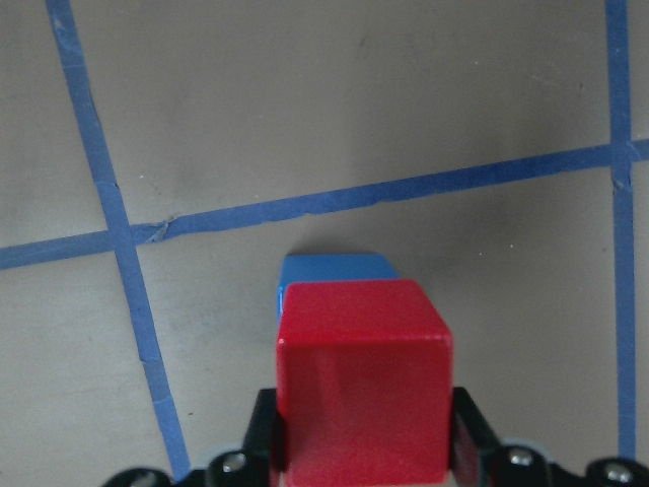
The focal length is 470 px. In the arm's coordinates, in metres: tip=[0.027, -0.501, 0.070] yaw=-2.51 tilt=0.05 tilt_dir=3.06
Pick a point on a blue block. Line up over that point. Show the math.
Blue block: pixel (300, 269)
Spot straight below the gripper: (361, 413)
Gap right in the image ≈ -0.020 m
Gap up in the image ≈ 0.041 m
Image right, in the arm's axes = (cos(yaw), sin(yaw)) = (cos(-2.51), sin(-2.51)) = (-0.807, -0.590)
Image up, in the arm's axes = (-sin(yaw), cos(yaw)) = (0.590, -0.807)
Move = gap right × image right + gap up × image up = -0.020 × (-0.807, -0.590) + 0.041 × (0.590, -0.807) = (0.040, -0.021) m
New position = tip + move = (0.027, -0.501) + (0.040, -0.021) = (0.067, -0.522) m
Length of the move = √(0.040² + (-0.021)²) = 0.045 m
Already lined up (within 0.02 m)? 0.045 ≥ 0.02, so no
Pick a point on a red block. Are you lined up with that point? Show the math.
Red block: pixel (366, 345)
Spot straight below the gripper: (361, 413)
Gap right in the image ≈ -0.001 m
Gap up in the image ≈ 0.031 m
Image right, in the arm's axes = (cos(yaw), sin(yaw)) = (cos(-2.51), sin(-2.51)) = (-0.807, -0.590)
Image up, in the arm's axes = (-sin(yaw), cos(yaw)) = (0.590, -0.807)
Move = gap right × image right + gap up × image up = -0.001 × (-0.807, -0.590) + 0.031 × (0.590, -0.807) = (0.019, -0.024) m
New position = tip + move = (0.027, -0.501) + (0.019, -0.024) = (0.046, -0.525) m
Length of the move = √(0.019² + (-0.024)²) = 0.031 m
Lined up (within 0.02 m)? 0.031 ≥ 0.02, so no
